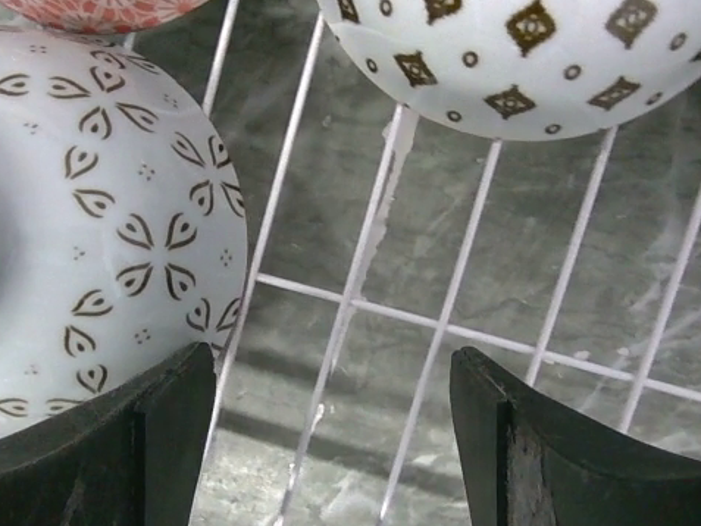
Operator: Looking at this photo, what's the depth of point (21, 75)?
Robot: I'd say 12.3cm.
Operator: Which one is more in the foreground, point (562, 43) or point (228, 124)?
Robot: That would be point (562, 43).
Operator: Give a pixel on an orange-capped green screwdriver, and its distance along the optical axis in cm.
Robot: I don't see an orange-capped green screwdriver.
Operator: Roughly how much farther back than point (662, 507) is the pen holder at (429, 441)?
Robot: I can't see the pen holder here.
